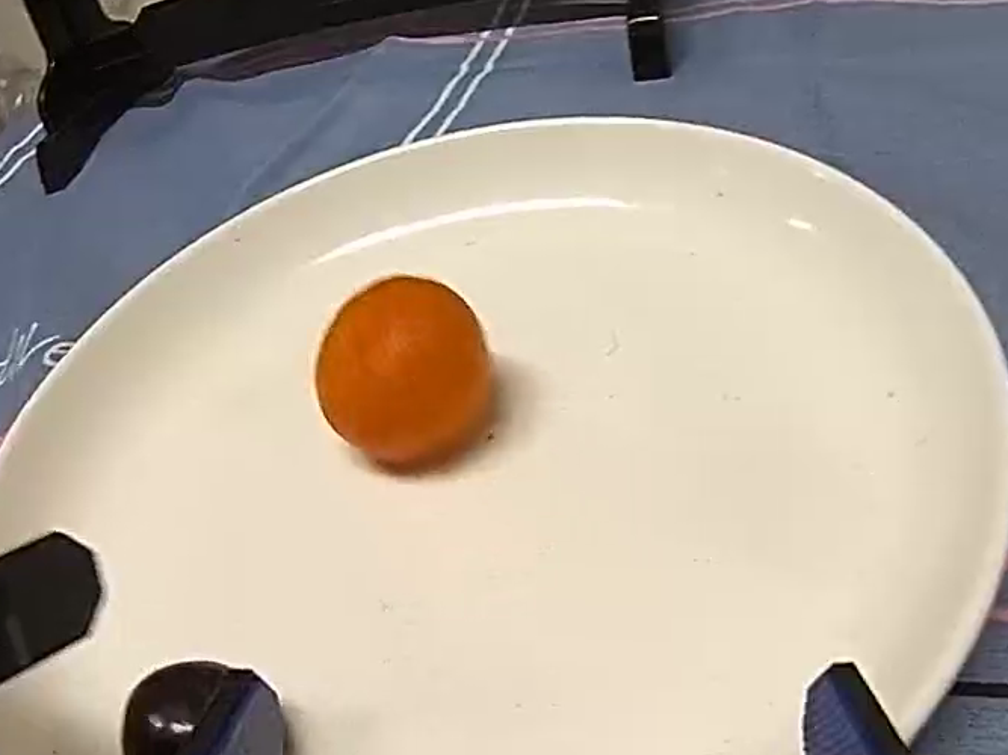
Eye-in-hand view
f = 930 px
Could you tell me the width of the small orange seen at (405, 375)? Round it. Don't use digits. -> Four centimetres.
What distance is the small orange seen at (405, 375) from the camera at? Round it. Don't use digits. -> Twenty-one centimetres.
